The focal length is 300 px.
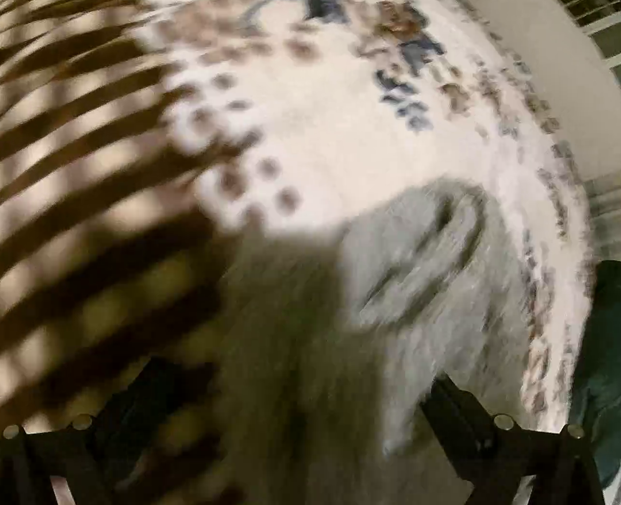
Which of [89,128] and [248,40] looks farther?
[248,40]

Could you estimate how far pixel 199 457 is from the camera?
0.103m

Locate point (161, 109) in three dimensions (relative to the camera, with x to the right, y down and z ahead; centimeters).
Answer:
(-7.6, -7.6, 12.6)

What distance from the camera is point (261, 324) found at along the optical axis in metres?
0.131

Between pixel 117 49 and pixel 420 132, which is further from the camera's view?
pixel 420 132

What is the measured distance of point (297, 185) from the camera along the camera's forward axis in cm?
15.6

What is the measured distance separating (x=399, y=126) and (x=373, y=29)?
13.7 cm

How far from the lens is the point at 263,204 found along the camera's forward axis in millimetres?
144

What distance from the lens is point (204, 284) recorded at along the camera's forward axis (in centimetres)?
12.3

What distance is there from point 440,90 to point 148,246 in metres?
0.331

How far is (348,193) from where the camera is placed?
0.550 ft

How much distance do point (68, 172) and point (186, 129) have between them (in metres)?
0.064

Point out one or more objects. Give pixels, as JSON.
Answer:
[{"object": "dark green garment", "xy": [616, 356]}, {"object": "pants", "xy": [425, 293]}]

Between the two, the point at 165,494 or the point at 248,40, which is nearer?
the point at 165,494

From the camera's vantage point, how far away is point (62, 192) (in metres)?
0.096

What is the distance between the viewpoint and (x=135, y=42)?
12.1 centimetres

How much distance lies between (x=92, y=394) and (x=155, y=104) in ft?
0.469

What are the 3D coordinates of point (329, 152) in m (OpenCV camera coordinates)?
(0.012, -0.059, 0.168)
